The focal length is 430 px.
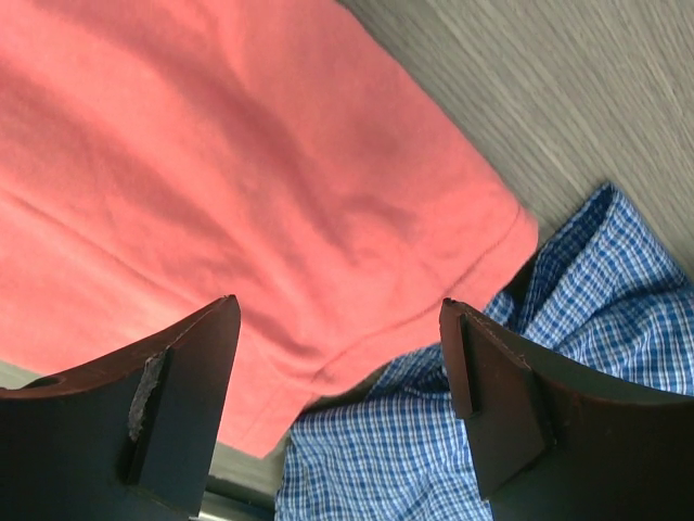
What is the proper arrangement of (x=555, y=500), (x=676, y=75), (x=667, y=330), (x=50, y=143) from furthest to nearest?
(x=667, y=330) > (x=676, y=75) > (x=50, y=143) > (x=555, y=500)

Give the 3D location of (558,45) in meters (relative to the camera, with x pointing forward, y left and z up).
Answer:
(0.173, -0.086, 0.088)

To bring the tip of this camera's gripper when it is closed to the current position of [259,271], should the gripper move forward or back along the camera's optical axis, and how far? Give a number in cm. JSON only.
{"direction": "forward", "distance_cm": 5.8}

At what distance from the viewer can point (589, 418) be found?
0.062 m

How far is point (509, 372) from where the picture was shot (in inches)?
3.65

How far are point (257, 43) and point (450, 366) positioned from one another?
136mm

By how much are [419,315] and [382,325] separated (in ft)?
0.063

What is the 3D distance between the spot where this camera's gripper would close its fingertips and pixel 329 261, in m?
0.063

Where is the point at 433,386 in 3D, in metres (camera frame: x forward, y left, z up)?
(0.242, -0.048, -0.072)

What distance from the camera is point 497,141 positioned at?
19.1cm

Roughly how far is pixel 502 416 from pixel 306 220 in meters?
0.126

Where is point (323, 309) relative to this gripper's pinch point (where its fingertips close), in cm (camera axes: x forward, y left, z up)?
(7.0, 1.0, -0.8)

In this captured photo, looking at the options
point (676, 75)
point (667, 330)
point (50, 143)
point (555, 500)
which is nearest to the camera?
point (555, 500)

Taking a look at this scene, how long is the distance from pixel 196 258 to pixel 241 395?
96 mm

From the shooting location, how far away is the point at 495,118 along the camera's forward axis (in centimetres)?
18.5

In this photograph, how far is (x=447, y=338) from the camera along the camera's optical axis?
156mm

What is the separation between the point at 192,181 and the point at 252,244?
39 millimetres

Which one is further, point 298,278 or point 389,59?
point 298,278

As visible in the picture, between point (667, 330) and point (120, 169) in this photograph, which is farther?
point (667, 330)

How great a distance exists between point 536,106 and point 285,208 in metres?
0.120

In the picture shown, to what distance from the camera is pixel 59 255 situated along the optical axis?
0.187m

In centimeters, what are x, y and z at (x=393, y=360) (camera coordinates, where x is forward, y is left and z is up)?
(24.9, -2.6, -5.9)

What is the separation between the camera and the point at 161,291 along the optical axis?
0.673 feet

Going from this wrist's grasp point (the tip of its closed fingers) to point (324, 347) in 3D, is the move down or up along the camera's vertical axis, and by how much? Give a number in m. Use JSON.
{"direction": "down", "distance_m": 0.028}

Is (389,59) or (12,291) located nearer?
(389,59)

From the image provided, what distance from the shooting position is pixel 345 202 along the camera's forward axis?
0.641 feet

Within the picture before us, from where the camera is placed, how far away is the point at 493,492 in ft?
0.336
